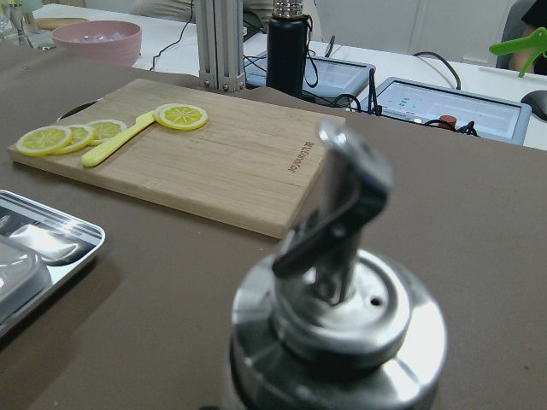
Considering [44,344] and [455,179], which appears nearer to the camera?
[44,344]

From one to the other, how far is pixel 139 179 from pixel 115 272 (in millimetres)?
109

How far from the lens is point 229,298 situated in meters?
0.301

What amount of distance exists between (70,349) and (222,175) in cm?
20.7

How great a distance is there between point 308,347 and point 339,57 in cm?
110.6

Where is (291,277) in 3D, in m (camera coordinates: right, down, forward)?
(0.004, 0.017, 0.091)

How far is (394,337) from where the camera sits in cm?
9.0

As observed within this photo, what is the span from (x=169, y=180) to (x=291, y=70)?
404mm

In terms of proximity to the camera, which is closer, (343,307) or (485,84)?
(343,307)

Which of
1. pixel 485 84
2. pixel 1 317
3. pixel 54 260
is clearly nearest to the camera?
pixel 1 317

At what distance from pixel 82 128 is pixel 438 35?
2.193m

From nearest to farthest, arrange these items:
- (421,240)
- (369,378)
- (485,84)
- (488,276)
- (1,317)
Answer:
1. (369,378)
2. (1,317)
3. (488,276)
4. (421,240)
5. (485,84)

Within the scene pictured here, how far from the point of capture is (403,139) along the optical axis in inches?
20.13

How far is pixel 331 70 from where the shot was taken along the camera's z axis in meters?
0.920

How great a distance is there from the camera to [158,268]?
0.322m

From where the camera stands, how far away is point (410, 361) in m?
0.091

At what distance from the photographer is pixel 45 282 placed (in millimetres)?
277

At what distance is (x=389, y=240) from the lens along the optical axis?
0.358 m

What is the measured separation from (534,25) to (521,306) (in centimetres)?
127.8

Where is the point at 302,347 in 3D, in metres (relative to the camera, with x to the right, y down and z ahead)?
(0.006, 0.033, 0.090)

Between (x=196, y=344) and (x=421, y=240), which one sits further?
(x=421, y=240)

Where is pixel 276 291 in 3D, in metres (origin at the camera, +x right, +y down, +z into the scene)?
(0.000, 0.022, 0.098)

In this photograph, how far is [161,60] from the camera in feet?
3.442
